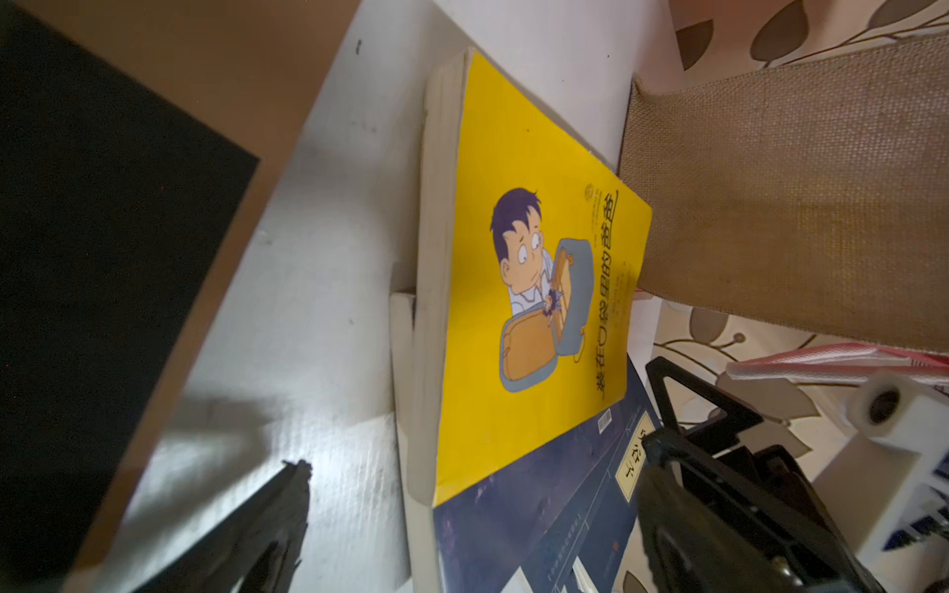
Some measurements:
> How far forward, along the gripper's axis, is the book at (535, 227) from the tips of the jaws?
85 mm
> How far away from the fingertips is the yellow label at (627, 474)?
301 mm
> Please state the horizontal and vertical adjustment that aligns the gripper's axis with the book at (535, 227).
28 mm to the right and 46 mm up
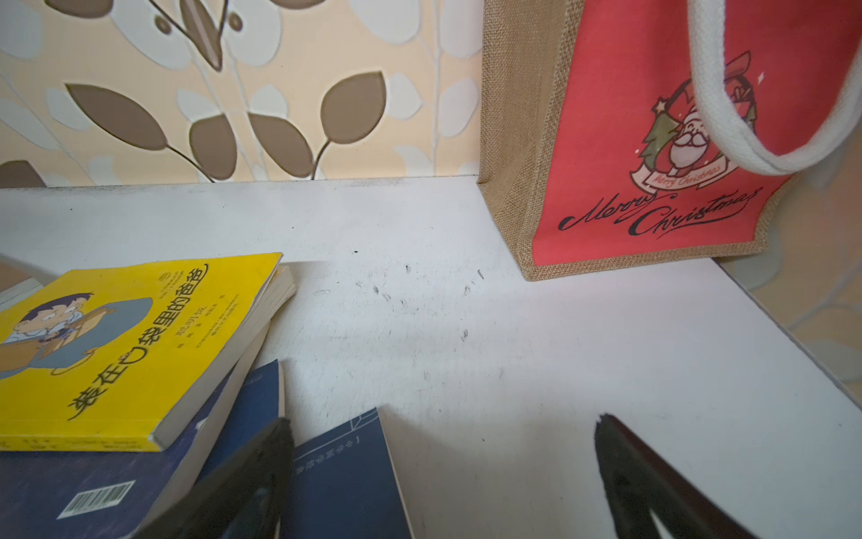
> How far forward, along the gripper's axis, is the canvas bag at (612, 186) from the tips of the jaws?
182 mm
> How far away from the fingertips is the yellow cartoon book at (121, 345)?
239 mm
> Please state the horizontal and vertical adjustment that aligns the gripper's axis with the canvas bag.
137 mm to the right and 32 mm up
